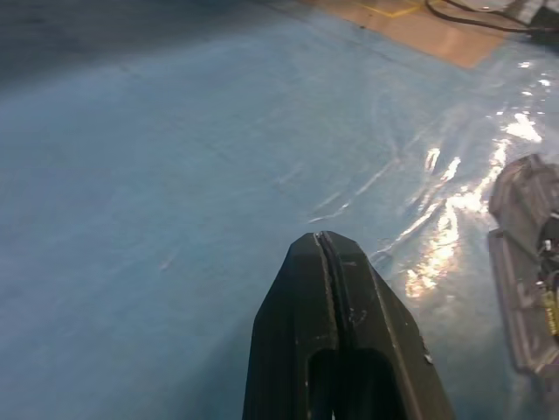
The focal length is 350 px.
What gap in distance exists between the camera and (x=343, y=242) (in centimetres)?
8.5

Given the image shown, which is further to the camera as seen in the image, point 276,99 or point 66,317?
point 276,99

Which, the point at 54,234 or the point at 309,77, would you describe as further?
the point at 309,77

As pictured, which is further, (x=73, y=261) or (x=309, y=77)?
(x=309, y=77)

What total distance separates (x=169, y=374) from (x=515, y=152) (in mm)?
295

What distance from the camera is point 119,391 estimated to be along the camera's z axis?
0.352 ft

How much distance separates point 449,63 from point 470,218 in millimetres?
283

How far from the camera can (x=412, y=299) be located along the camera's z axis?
0.507ft

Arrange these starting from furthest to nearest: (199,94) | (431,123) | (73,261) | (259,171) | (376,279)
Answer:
(431,123), (199,94), (259,171), (73,261), (376,279)

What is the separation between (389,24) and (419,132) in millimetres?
288

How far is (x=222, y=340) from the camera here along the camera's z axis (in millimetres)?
125

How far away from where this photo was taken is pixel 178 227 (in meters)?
0.158

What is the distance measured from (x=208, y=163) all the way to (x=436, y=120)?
0.663ft

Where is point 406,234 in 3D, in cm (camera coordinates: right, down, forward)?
(6.6, 1.1, 18.4)

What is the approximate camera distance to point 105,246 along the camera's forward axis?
144 mm

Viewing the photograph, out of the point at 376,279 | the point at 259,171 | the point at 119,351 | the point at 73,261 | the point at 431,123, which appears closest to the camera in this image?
the point at 376,279

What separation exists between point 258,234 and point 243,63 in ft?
0.655

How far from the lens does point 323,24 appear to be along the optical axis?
42.1cm

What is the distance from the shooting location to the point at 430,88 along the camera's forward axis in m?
0.337

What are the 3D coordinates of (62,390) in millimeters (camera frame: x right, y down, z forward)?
(-70, 56, 105)

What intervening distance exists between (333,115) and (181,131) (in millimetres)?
115

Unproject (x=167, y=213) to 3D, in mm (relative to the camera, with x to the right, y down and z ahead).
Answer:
(-56, 0, 163)

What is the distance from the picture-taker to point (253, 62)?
0.305m
